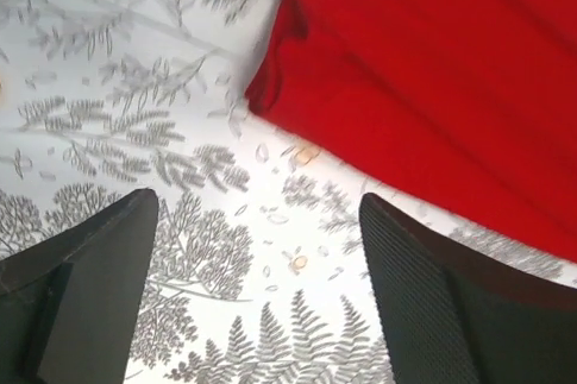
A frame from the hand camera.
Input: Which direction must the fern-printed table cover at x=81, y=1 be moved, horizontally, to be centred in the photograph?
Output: right
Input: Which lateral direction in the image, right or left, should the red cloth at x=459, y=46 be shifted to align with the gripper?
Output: left
